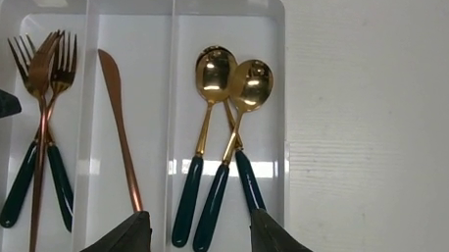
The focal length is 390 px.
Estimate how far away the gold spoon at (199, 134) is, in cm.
35.9
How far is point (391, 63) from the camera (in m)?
0.377
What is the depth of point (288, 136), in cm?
37.2
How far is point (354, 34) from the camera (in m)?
0.381
